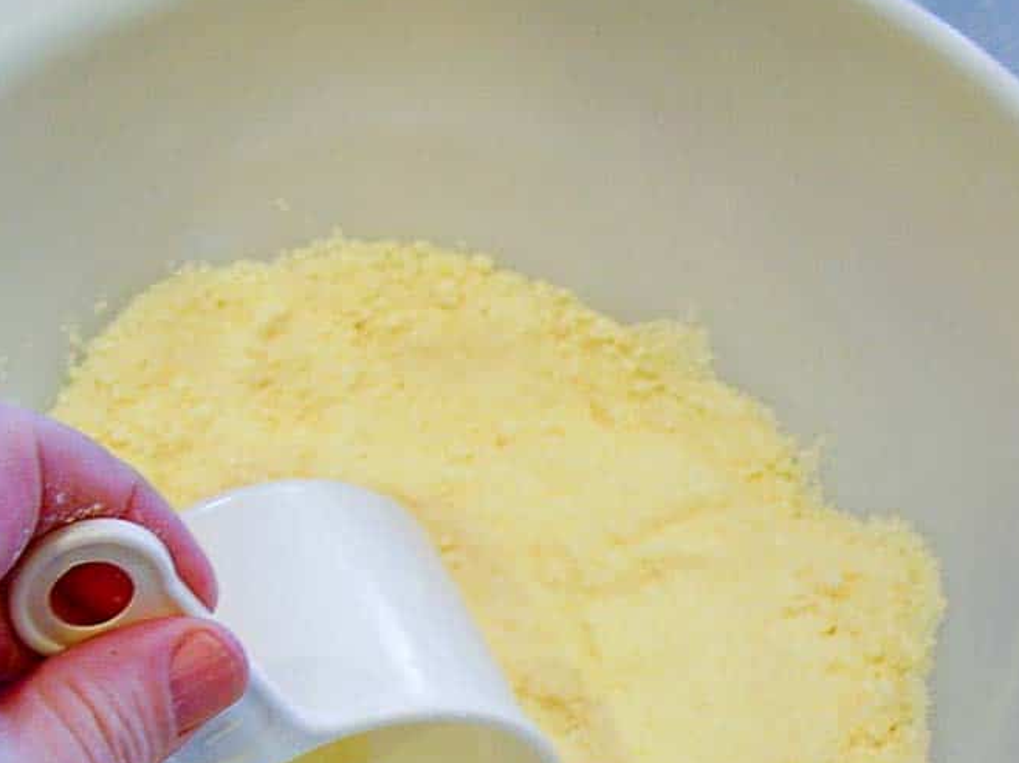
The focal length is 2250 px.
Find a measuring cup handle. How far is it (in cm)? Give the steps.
Location: (152, 598)
Opposite edges: (44, 537), (282, 760)
Apparent size = sqrt((282 - 44)^2 + (760 - 537)^2) = 326 px
True size ≈ 5.0 cm
Depth = focal length * true size / apparent size = 2250 * 5.0 / 326 = 34.5 cm
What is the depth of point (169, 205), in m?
0.491
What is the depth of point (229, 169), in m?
0.492
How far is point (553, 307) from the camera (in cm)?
50.5
